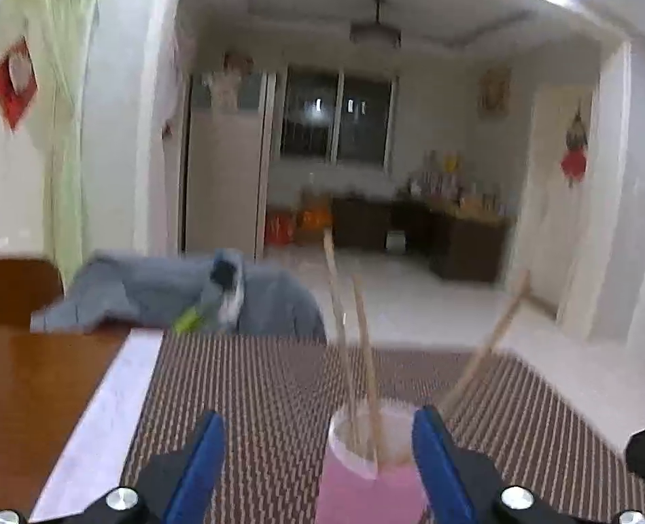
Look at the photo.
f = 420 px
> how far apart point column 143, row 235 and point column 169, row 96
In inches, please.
Estimated: 38.7 in.
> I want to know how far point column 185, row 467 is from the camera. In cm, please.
Roughly 8.1 cm.
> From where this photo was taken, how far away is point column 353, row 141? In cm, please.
Point column 353, row 141 sits about 478.7 cm away.
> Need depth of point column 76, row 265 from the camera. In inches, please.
Approximately 76.6 in.
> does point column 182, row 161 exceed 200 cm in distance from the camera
Yes
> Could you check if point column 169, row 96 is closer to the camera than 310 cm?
Yes
